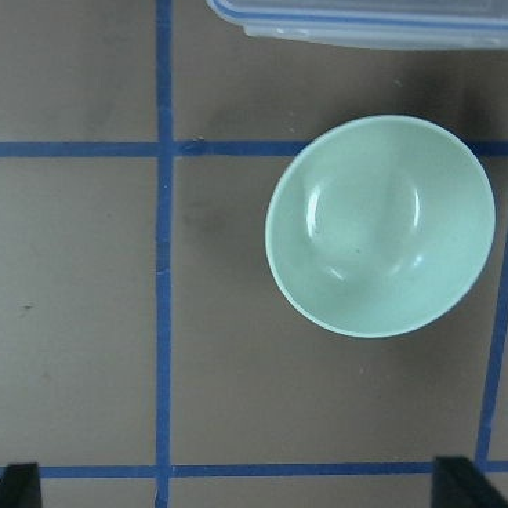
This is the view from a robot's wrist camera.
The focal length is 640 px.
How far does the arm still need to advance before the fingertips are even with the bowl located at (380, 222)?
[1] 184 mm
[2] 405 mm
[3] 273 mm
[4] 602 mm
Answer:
3
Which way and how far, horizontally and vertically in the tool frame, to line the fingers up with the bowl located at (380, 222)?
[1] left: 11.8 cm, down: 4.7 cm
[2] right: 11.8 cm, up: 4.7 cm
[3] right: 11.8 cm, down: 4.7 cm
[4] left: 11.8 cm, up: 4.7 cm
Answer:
2
